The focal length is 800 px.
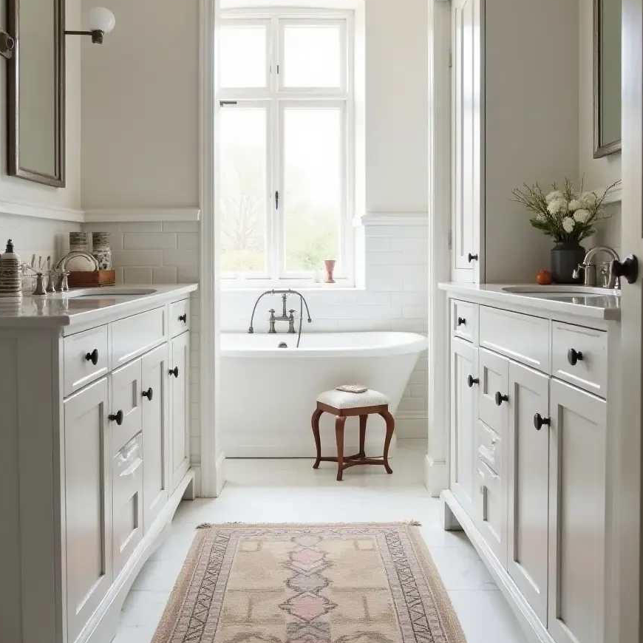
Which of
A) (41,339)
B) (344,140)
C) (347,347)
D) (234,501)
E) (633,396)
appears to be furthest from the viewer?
(344,140)

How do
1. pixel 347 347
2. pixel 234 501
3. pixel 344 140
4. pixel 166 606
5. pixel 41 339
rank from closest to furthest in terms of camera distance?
pixel 41 339, pixel 166 606, pixel 234 501, pixel 347 347, pixel 344 140

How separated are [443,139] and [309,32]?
214 cm

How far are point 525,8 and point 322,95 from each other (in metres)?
2.49

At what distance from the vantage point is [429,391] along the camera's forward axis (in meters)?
3.93

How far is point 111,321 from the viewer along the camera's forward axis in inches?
91.2

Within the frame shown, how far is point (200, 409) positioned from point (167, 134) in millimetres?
1367

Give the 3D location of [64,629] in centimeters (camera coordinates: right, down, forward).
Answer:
(-61, 73, 188)

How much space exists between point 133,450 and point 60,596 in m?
0.78

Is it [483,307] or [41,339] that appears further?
[483,307]

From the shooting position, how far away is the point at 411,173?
17.2ft

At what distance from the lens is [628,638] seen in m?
1.38

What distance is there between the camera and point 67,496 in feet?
6.24

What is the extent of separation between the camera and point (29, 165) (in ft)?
10.5

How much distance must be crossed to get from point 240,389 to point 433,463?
120 cm

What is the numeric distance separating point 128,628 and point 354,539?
43.5 inches

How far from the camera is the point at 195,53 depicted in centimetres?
397

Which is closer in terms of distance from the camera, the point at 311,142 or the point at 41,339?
the point at 41,339

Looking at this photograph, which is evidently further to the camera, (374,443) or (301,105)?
(301,105)

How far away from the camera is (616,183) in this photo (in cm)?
292

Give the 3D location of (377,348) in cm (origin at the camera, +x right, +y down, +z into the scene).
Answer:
(31, 15, 450)

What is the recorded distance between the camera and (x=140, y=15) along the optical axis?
3965mm

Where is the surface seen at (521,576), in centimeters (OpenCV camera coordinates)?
(56, 71, 223)
